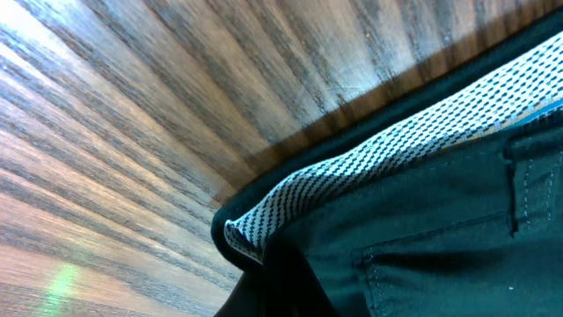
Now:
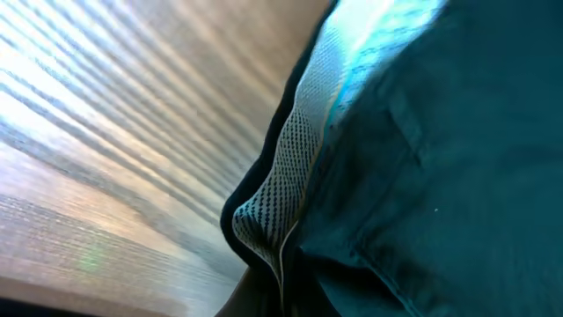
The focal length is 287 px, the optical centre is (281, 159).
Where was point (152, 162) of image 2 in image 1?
[158, 233]
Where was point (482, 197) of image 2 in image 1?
out of view
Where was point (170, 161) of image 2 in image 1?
[189, 233]
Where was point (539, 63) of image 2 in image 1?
out of view
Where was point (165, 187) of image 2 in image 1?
[176, 261]
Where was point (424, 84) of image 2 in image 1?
out of view
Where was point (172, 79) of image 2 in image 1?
[221, 109]
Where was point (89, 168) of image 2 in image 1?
[38, 234]
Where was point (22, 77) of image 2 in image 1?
out of view
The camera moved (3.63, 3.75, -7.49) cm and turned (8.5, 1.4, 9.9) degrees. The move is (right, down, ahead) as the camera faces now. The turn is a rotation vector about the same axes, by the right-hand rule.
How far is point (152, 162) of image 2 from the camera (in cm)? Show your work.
In image 1: (158, 233)
Lens distortion: small
Corrected for the turn = (158, 233) rotated by (-8.5, -1.4, -9.9) degrees = (162, 304)
Parallax in y = 304 − 162 = 142 px
Pixels from centre = 304 − 159 = 145 px
Depth = (focal length × move down − pixels from centre × move ahead) / parallax = (287 × 3.75 − 145 × (-7.49)) / 142 = (1076.25 − (-1086.05)) / 142 = 2162.3 / 142 = 15.2 cm
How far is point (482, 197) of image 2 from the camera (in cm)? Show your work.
In image 1: out of view, so can't triangulate
Depth ≈ 22.8 cm
